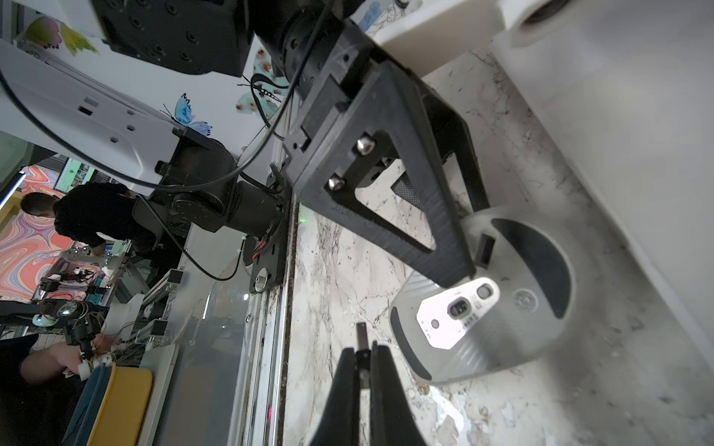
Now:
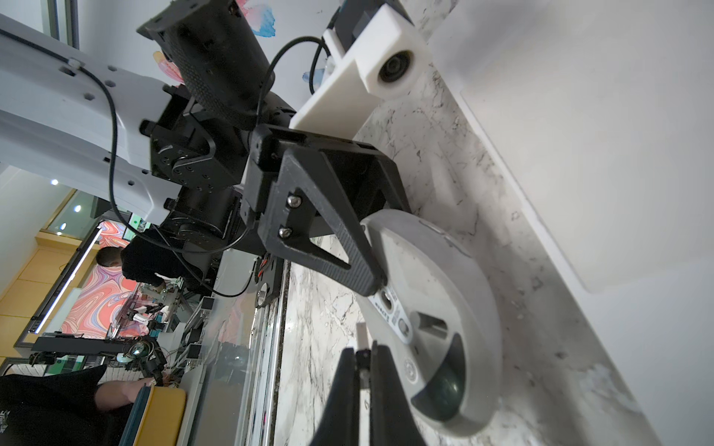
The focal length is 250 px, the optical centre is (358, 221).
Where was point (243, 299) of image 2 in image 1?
[228, 280]
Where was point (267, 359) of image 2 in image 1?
[270, 350]
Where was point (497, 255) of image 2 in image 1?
[585, 287]
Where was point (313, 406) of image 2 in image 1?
hidden
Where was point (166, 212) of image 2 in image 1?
[158, 177]
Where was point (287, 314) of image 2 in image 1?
[294, 305]
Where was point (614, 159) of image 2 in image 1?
out of view
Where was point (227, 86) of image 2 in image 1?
moved
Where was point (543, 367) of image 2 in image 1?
[645, 408]
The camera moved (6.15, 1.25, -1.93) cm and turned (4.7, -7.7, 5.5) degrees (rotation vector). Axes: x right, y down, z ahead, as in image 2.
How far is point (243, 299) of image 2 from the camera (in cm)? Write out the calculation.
In image 1: (228, 280)
Lens distortion: small
Without the rotation = (228, 280) rotated by (-4.7, 7.7, -5.5) degrees = (272, 308)
Parallax in x = 272 - 243 = 29 px
Pixels from centre = 272 - 358 = -86 px
Depth = (focal length · move right - pixels from centre · move ahead) / parallax = (250 · 6.15 - (-86) · (-1.93)) / 29 = (1537.5 - 165.98) / 29 = 1371.52 / 29 = 47.3 cm
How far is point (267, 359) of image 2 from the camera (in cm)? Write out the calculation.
In image 1: (270, 350)
Lens distortion: small, but non-square pixels can throw off triangulation
Depth ≈ 30.2 cm
